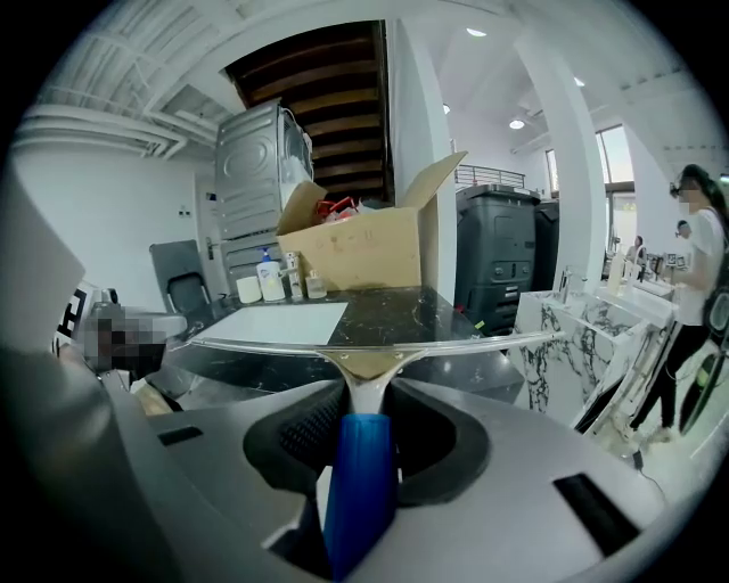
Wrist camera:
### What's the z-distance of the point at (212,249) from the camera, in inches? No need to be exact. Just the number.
81

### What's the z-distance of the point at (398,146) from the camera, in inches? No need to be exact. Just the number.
62

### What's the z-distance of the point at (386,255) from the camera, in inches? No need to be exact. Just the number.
24

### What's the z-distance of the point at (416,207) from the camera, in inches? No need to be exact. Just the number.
21

